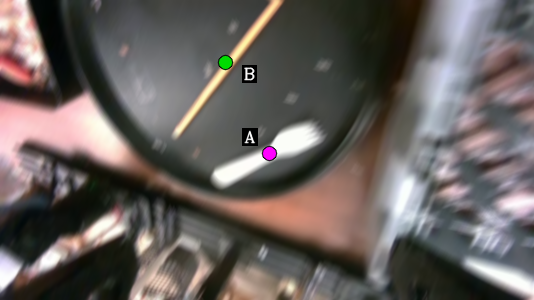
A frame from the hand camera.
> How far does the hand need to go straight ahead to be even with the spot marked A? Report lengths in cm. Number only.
21.8
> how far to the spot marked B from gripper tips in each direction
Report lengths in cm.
left by 4.3, up by 3.6, forward by 23.1
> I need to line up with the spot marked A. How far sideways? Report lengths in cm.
right by 0.4
